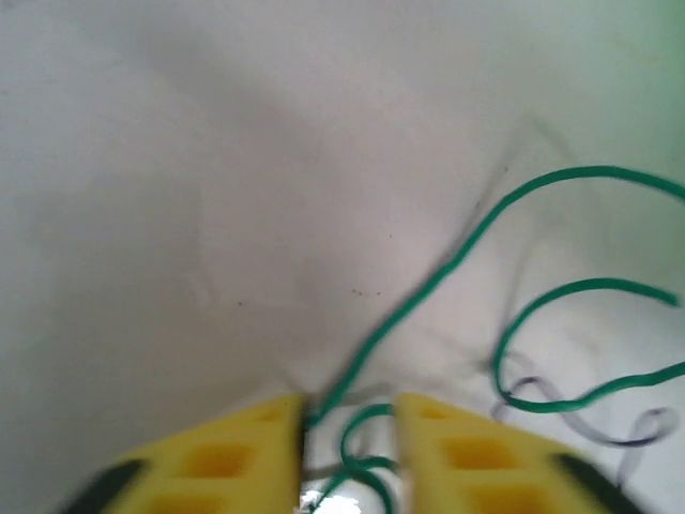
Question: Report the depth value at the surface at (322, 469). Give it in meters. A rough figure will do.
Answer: 0.11

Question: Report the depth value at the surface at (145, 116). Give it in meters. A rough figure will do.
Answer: 0.08

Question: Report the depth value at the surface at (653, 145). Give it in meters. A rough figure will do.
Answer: 0.16

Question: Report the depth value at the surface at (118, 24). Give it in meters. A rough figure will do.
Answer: 0.08

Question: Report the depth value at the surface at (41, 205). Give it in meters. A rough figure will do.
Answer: 0.08

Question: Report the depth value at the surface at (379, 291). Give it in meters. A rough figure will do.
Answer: 0.11

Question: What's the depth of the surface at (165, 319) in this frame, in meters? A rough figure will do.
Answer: 0.09

